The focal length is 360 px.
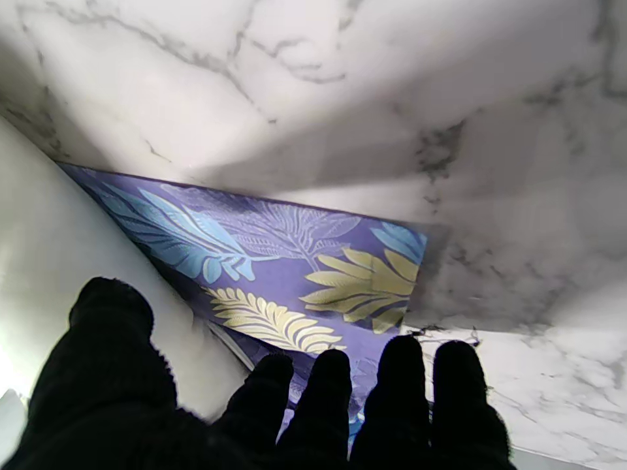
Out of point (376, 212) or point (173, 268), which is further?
point (173, 268)

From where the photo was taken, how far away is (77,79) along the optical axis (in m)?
0.101

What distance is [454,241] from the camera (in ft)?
0.369

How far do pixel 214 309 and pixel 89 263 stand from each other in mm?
70

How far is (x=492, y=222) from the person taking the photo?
0.102 m

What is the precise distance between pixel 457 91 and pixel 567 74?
18 mm

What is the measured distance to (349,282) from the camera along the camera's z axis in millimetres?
135

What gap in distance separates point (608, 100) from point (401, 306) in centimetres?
9.3

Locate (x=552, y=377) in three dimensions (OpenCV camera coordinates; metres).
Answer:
(0.116, 0.069, 0.175)

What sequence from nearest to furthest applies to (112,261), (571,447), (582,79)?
(582,79) → (112,261) → (571,447)

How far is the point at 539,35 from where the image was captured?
0.063 m

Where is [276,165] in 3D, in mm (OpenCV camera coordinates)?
(-11, -21, 107)

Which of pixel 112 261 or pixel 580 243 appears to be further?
pixel 112 261

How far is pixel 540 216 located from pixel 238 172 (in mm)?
87

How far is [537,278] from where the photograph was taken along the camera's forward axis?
0.116 m

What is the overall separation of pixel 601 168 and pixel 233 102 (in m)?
0.085

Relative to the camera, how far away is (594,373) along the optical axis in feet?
0.524

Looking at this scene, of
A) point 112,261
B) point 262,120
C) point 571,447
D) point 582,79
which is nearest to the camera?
point 582,79

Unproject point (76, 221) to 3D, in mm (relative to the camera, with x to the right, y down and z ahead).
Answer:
(-90, -5, 131)

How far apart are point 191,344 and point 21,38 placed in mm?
136

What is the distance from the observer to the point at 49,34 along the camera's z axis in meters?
0.091

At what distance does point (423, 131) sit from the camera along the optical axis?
84 millimetres

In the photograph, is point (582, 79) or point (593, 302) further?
point (593, 302)
